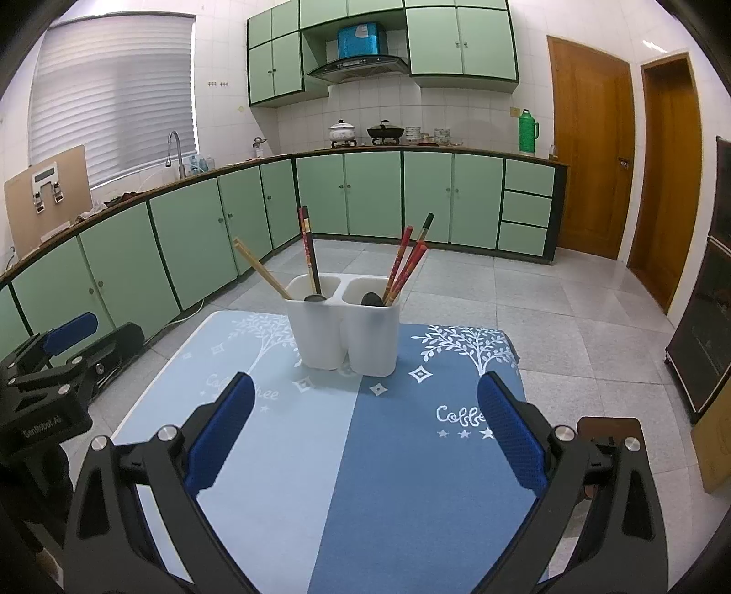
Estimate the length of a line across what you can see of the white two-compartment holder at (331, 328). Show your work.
Real size ≈ 14.2 cm
Edge pixels: (289, 321), (398, 327)
Size in pixels = √((398 - 289)² + (327 - 321)²) = 109 px
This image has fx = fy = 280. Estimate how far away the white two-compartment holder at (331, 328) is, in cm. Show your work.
Distance from the camera = focal length · real size / size in pixels = 280 · 14.2 / 109 = 36.5 cm
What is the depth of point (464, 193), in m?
1.80
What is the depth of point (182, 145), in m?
1.58
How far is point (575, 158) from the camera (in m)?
1.69
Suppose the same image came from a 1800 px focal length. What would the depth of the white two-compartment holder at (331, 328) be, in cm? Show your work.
Distance from the camera = focal length · real size / size in pixels = 1800 · 14.2 / 109 = 234.5 cm
